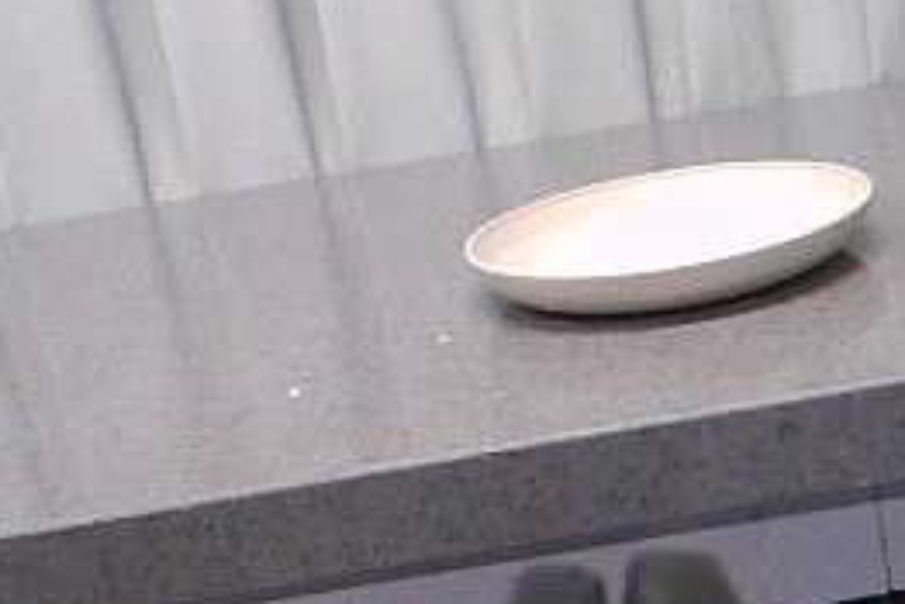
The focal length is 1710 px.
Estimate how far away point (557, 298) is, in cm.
75.1
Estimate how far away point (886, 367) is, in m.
0.657
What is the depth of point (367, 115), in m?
1.238
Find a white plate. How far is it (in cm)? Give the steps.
Location: (689, 229)
Edges: (483, 275), (869, 198)
Size in pixels = sqrt((869 - 483)**2 + (275 - 198)**2) = 394 px
Actual size ~ 18.1 cm
Depth = focal length * actual size / size in pixels = 1710 * 18.1 / 394 = 78.6 cm
